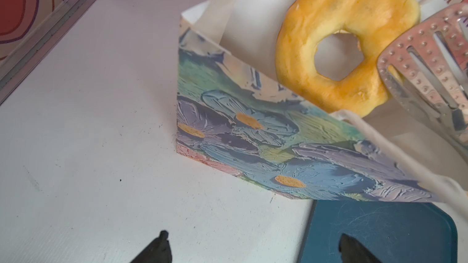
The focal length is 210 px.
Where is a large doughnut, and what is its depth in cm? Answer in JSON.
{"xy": [355, 1], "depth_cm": 13.8}
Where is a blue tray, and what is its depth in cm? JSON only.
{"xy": [409, 234], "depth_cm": 42.4}
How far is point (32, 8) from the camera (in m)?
0.307
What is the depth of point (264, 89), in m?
0.079
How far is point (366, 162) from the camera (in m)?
0.127
